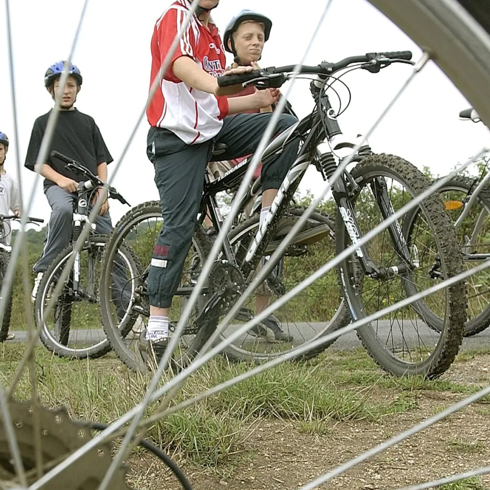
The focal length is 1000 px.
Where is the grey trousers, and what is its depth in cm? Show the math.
Pixel: (192, 181)
Opposite edges: (146, 287), (253, 113)
Span in the image = sqrt((253 - 146)**2 + (287 - 113)**2) = 204 px
True span ~ 62.9 cm
Depth = focal length * true span / span in the image = 1000 * 62.9 / 204 = 308.3 cm
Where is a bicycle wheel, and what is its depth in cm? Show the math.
Pixel: (404, 271)
Opposite edges: (384, 157), (425, 377)
Span in the image = sqrt((425 - 384)**2 + (377 - 157)**2) = 224 px
True span ~ 64.0 cm
Depth = focal length * true span / span in the image = 1000 * 64.0 / 224 = 285.7 cm
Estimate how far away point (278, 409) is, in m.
2.514
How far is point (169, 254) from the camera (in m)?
3.100
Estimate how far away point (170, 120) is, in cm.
296.7
